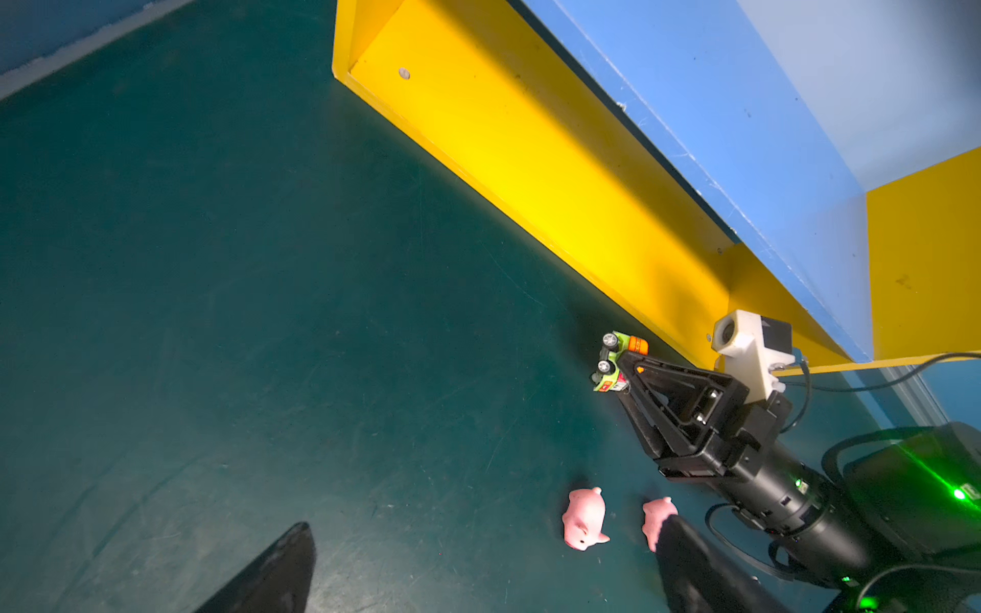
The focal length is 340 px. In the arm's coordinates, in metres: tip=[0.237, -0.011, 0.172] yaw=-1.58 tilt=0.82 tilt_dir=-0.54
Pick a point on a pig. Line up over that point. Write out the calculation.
Pig: at (587, 507)
Spot straight below the gripper: (369, 460)
Gap right in the picture ≈ 0.171 m
Gap up in the picture ≈ -0.041 m
Picture right, in the arm's axes = (cos(yaw), sin(yaw)) = (cos(-1.58), sin(-1.58)) = (-0.009, -1.000)
Picture up, in the arm's axes = (-sin(yaw), cos(yaw)) = (1.000, -0.009)
Move = gap right × picture right + gap up × picture up = 0.171 × (-0.009, -1.000) + (-0.041) × (1.000, -0.009) = (-0.043, -0.171) m
Target = tip + move = (0.237, -0.011) + (-0.043, -0.171) = (0.194, -0.182) m
Length of the move = √((-0.043)² + (-0.171)²) = 0.176 m
Lined up before the move (within 0.02 m)? 0.176 ≥ 0.02, so no
